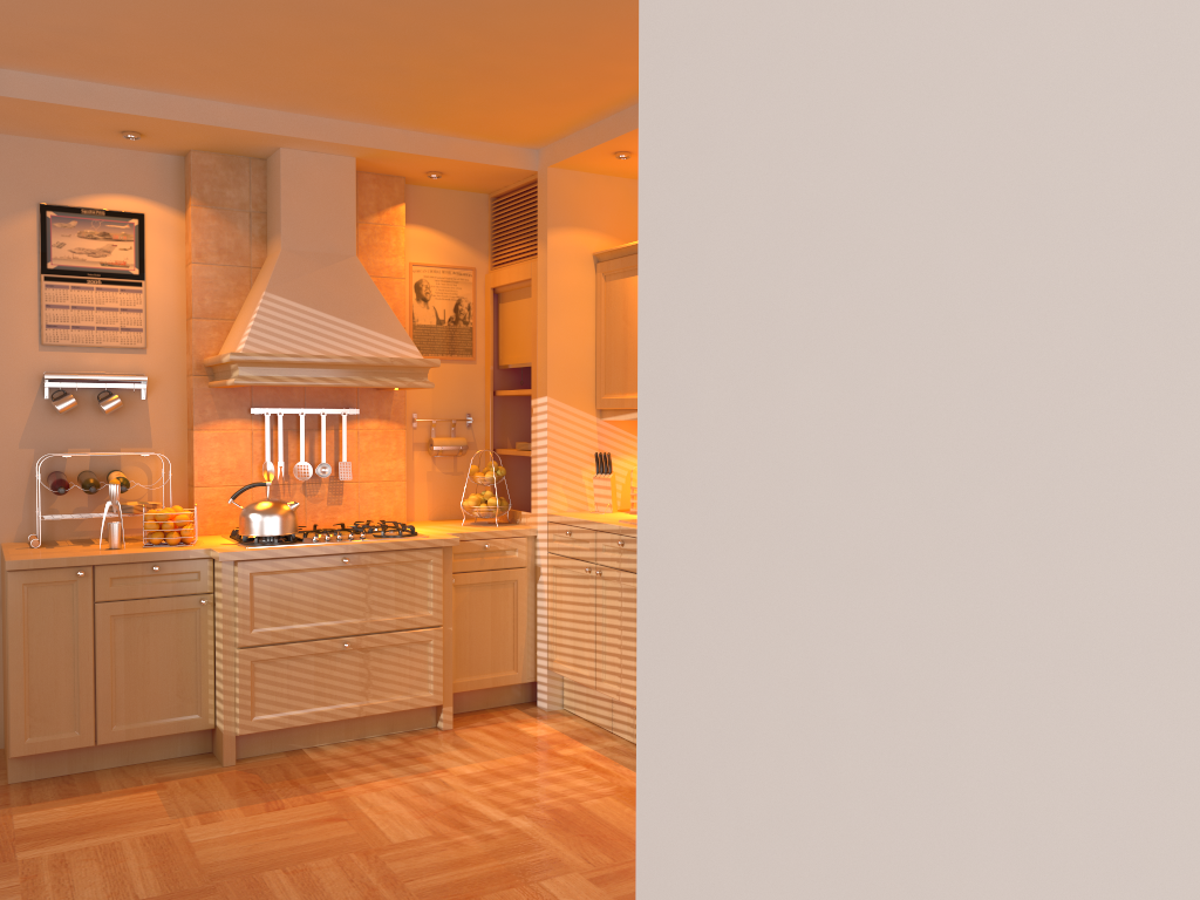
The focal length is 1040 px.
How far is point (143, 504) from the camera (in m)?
4.512
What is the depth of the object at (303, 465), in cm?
485.7
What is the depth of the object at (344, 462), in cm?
496.0
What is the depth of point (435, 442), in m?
5.311
